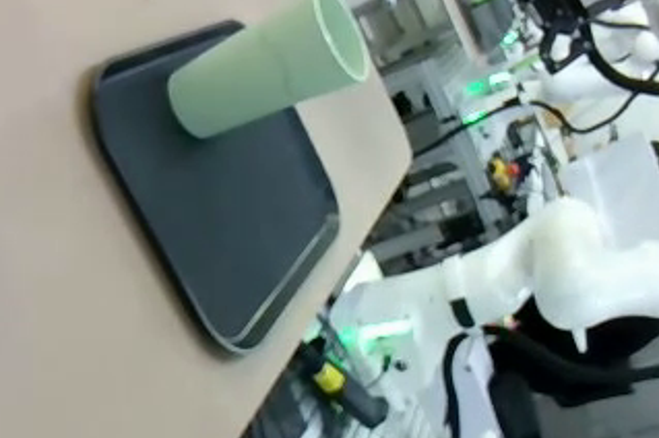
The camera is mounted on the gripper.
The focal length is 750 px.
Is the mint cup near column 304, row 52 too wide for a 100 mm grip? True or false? False.
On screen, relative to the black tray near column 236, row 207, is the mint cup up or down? up
